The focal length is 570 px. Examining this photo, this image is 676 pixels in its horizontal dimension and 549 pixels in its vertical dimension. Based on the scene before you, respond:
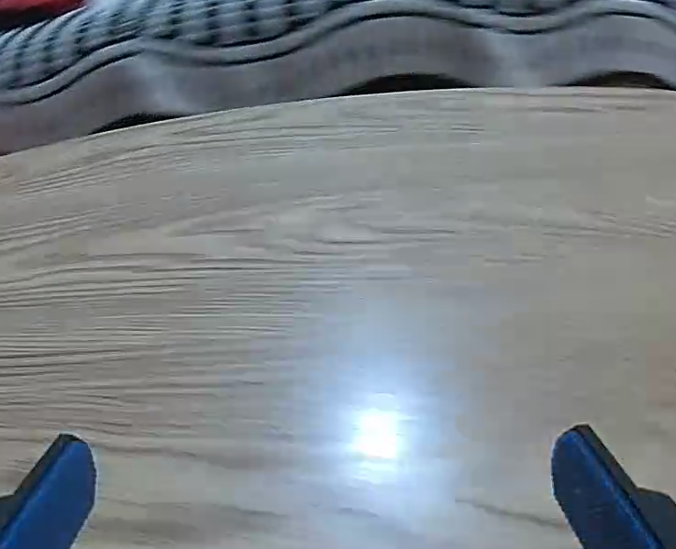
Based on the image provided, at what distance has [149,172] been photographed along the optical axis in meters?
0.434

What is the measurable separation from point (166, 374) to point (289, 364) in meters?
0.062

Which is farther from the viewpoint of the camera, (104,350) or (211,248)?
(211,248)

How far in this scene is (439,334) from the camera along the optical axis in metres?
0.270

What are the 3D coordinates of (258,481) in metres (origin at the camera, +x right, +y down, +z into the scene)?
(-0.032, 0.085, 0.218)

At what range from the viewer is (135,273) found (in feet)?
1.094

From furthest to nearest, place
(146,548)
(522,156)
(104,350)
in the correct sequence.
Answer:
(522,156), (104,350), (146,548)

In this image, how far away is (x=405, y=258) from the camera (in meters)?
0.317

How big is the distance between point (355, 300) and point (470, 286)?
62mm

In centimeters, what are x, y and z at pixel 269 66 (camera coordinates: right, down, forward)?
(-10.6, -32.5, 83.3)

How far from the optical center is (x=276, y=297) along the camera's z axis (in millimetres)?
303

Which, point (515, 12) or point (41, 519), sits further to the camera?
point (515, 12)

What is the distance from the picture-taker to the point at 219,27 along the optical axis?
809mm

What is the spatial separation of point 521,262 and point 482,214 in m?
0.051

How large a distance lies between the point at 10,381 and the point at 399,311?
8.56 inches

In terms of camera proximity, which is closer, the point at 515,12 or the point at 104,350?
the point at 104,350

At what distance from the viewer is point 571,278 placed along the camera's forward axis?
0.290 m

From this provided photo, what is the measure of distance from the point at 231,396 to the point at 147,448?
4.6 cm

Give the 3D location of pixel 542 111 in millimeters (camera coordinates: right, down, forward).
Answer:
(176, -141, 449)

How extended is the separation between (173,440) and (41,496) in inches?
6.15

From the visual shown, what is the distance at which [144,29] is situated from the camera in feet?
2.674

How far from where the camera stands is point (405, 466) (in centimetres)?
21.7

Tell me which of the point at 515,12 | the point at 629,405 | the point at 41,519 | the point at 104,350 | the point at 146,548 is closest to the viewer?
the point at 41,519
